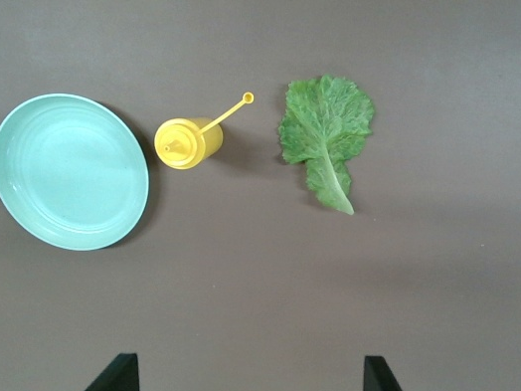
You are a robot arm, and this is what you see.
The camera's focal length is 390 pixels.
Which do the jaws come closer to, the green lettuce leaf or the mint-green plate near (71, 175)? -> the green lettuce leaf
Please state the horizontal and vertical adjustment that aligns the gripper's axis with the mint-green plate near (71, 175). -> left 10.2 inches, then up 3.3 inches
